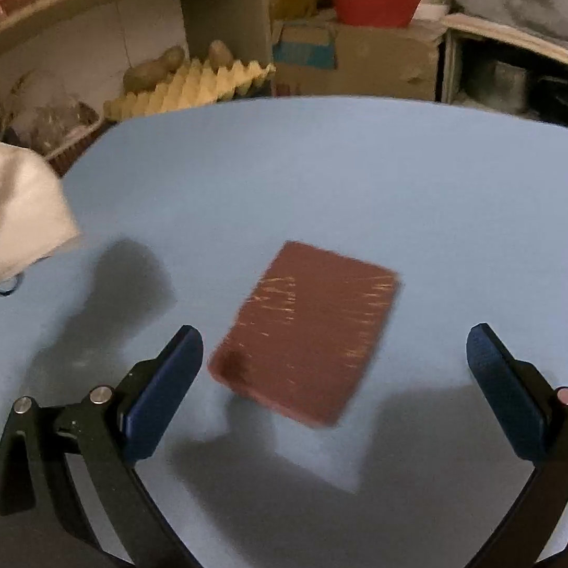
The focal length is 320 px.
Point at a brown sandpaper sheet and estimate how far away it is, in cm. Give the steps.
Position in the image: (305, 340)
Endpoints: (247, 298), (371, 359)
Apparent size = √((371 − 247)² + (359 − 298)²) = 138 px
True size ≈ 5.9 cm
Distance from the camera = focal length × true size / apparent size = 320 × 5.9 / 138 = 13.7 cm
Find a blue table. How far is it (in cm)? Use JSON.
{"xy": [436, 199], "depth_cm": 21.0}
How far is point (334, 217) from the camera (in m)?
0.200
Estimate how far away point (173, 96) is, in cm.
51.7
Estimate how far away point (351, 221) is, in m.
0.197
